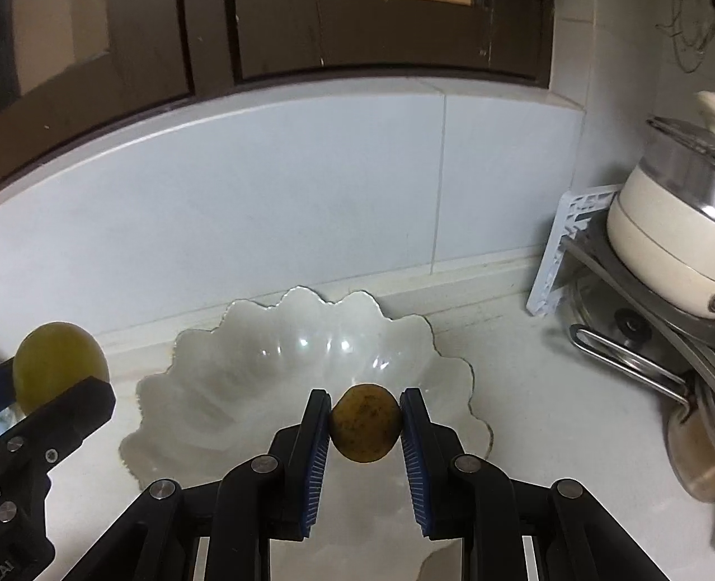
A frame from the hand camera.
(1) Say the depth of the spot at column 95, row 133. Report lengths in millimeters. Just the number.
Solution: 244
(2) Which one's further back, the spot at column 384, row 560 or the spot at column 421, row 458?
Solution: spot at column 384, row 560
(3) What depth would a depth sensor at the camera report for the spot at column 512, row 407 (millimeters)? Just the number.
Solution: 300
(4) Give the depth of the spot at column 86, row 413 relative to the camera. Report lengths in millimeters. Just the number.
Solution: 89
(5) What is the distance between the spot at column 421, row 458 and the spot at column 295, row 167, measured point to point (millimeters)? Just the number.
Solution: 251
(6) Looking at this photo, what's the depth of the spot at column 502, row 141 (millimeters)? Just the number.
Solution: 299
